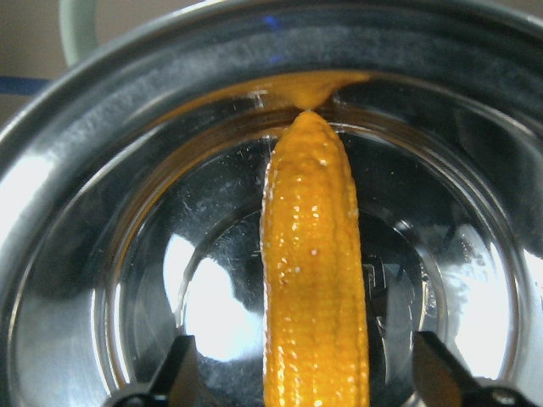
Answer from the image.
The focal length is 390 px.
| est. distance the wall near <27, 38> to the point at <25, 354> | 18.5 cm. |
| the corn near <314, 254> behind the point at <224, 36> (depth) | 3.6 cm. |
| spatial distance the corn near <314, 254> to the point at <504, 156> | 7.9 cm. |
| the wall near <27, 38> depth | 22.8 cm. |
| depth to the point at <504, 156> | 14.3 cm. |
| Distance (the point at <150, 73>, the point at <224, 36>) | 2.5 cm. |
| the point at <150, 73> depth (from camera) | 11.8 cm. |
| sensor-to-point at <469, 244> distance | 18.4 cm. |
